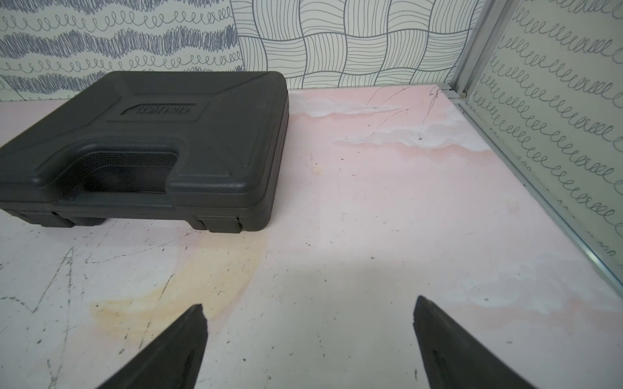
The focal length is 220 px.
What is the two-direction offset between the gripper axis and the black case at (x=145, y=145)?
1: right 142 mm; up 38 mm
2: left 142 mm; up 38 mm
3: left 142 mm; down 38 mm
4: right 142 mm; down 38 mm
2
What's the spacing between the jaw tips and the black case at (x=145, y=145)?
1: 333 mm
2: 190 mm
2
